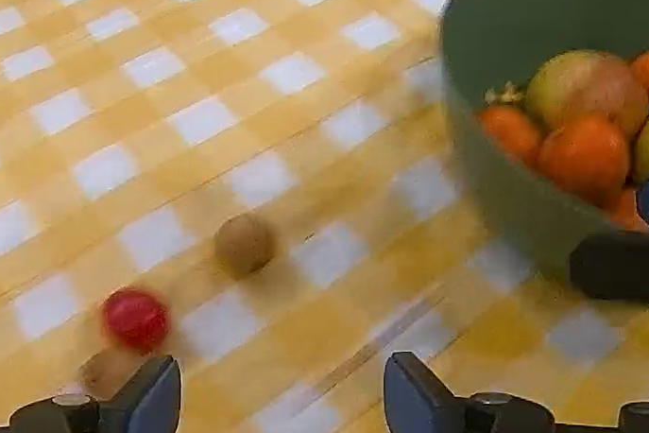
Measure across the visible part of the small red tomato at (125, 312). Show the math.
Physical size ≈ 3.1 cm
Edges: (104, 302), (166, 333)
Size in pixels = √((166 - 104)² + (333 - 302)²) = 69 px
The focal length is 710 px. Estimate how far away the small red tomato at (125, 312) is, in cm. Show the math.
Depth = focal length · physical size / size in pixels = 710 · 3.1 / 69 = 31.9 cm
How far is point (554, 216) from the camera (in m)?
0.266
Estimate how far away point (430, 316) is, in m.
0.314
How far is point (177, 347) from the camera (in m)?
0.308
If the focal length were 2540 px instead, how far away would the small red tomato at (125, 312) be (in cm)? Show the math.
Depth = focal length · physical size / size in pixels = 2540 · 3.1 / 69 = 114.1 cm
